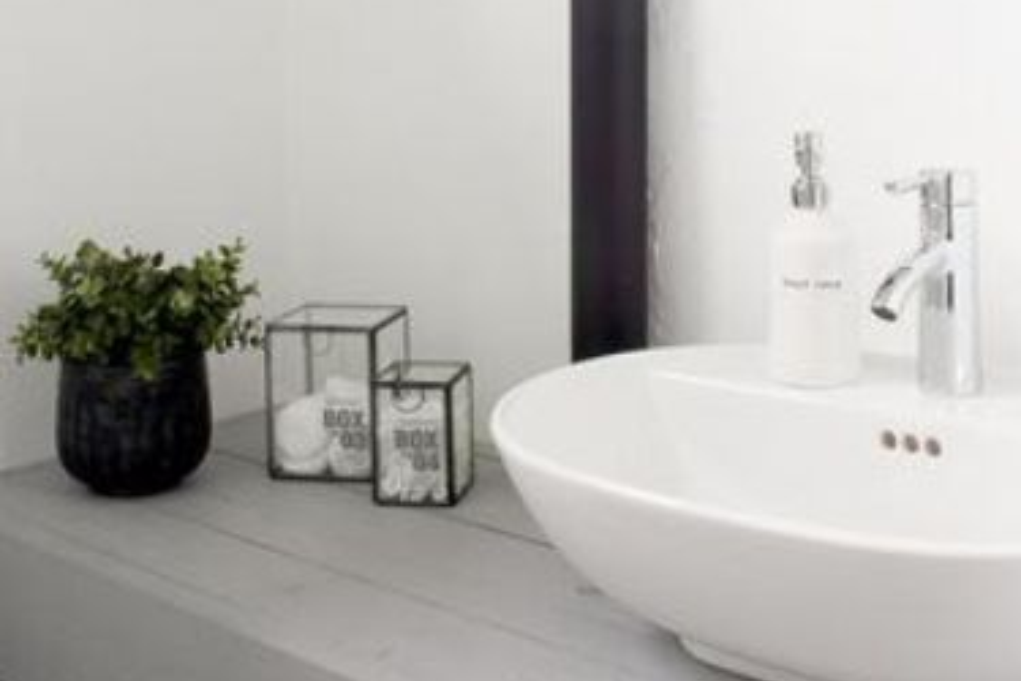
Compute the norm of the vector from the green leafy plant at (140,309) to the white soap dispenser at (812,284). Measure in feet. 1.8
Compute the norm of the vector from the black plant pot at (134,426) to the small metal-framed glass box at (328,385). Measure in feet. 0.5
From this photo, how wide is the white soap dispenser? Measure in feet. 0.2
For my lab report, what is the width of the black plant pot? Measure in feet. 0.4
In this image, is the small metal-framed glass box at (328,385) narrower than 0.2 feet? no
